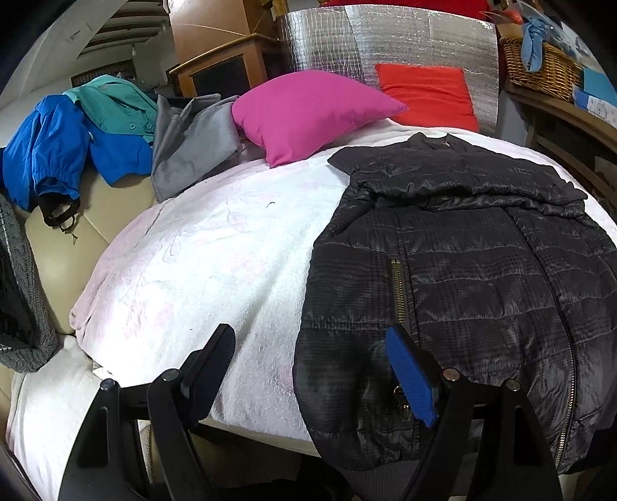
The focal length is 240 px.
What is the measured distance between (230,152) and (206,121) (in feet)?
0.638

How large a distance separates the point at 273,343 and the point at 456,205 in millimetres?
270

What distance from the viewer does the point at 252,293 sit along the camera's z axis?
0.836ft

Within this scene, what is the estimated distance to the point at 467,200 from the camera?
0.249 m

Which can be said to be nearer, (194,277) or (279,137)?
(194,277)

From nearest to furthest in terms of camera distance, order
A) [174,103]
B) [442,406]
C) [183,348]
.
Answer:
[442,406] → [183,348] → [174,103]

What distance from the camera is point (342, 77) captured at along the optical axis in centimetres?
53.0

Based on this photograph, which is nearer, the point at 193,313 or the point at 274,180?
the point at 193,313

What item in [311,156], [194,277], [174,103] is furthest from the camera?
[174,103]

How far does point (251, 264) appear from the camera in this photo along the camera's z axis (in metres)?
0.288

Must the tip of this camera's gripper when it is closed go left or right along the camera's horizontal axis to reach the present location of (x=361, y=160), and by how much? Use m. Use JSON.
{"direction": "right", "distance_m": 0.085}

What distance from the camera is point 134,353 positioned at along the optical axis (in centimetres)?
24.0

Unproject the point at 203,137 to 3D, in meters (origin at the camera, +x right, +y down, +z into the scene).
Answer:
(-0.302, -0.363, 0.562)

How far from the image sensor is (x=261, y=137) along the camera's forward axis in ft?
1.647

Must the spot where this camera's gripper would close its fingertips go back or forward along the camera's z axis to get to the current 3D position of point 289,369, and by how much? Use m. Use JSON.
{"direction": "forward", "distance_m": 0.057}

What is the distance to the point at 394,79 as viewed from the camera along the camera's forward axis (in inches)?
28.38

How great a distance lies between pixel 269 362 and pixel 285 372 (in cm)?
1.9

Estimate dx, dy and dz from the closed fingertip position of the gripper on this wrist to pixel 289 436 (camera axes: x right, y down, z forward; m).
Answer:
(-0.015, 0.104, 0.023)

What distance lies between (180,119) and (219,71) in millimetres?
477

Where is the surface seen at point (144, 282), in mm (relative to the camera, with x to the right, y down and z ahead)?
(-268, 29, 321)

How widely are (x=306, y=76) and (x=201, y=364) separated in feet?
2.406

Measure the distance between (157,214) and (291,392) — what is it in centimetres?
53.4

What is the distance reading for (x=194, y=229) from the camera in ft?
1.281

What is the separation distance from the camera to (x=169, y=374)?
0.222 ft

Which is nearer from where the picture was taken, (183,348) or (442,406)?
(442,406)

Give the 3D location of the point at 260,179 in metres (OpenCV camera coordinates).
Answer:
(-0.101, -0.178, 0.470)

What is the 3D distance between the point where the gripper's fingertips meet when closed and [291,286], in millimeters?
122
